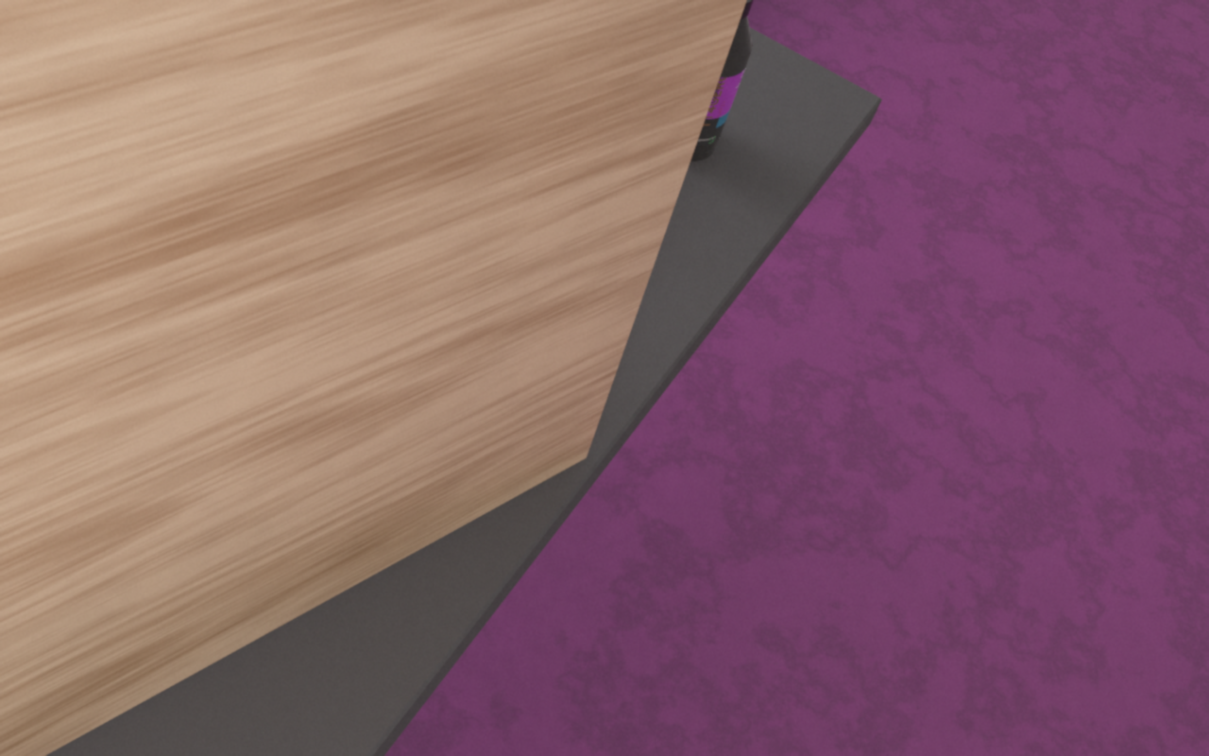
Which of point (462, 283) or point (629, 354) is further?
point (629, 354)

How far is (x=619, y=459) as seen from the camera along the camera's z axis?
145.2 centimetres

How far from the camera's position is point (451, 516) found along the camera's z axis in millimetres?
615

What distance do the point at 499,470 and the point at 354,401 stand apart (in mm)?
152

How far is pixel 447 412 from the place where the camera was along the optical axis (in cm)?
52.7

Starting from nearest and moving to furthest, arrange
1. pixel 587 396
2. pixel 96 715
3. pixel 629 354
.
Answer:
pixel 96 715
pixel 587 396
pixel 629 354

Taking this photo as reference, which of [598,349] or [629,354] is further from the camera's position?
[629,354]

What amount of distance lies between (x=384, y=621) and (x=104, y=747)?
0.14m

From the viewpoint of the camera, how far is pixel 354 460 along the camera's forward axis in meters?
0.51

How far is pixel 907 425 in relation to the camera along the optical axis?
1581 mm

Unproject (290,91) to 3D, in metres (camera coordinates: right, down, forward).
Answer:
(-0.086, -0.079, 0.328)

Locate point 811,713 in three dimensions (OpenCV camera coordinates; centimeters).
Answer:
(22.6, 36.4, 130.2)

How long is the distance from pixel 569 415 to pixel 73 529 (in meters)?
0.26

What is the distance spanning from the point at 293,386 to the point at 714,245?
0.42m

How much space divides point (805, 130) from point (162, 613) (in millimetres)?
594

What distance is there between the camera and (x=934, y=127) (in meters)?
1.99

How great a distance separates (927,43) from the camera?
7.008ft

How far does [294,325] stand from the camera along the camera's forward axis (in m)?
0.41

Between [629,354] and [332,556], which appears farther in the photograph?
[629,354]

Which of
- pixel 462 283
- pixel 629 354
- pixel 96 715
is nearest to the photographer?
pixel 462 283

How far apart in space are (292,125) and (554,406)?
28.0 cm

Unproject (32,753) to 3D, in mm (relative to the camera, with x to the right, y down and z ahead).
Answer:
(-246, 161, 514)

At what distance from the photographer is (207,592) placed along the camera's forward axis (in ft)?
1.67
